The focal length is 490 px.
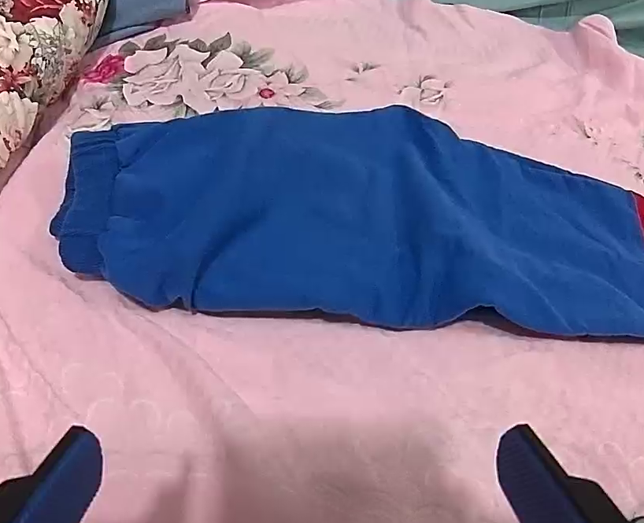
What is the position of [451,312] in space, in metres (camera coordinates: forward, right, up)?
(0.252, 0.069, -0.027)

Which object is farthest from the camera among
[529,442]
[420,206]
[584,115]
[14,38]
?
[584,115]

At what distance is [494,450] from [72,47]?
0.516 m

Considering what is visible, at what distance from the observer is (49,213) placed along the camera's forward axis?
12.64 inches

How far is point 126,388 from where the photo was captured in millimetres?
229

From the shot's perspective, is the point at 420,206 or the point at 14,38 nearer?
the point at 420,206

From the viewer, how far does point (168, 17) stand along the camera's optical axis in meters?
0.509

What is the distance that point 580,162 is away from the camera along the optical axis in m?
0.405

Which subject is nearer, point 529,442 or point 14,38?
point 529,442

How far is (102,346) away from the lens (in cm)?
24.5

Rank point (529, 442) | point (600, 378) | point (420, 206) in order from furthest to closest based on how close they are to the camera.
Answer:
point (420, 206) → point (600, 378) → point (529, 442)

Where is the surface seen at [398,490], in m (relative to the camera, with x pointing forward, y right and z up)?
(0.198, 0.035, -0.102)

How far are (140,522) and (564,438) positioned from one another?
0.689ft

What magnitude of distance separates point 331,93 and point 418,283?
0.246 meters

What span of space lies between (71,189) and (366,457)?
0.850 ft

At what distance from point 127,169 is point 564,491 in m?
0.296

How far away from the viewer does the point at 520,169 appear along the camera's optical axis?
0.369 metres

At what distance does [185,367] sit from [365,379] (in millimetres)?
94

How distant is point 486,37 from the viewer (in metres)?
0.550

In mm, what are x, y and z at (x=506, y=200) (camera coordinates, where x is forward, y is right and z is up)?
(339, 137, 47)

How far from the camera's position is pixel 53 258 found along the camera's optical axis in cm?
29.0

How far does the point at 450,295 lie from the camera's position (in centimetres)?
25.4

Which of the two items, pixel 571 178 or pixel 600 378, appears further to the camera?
pixel 571 178
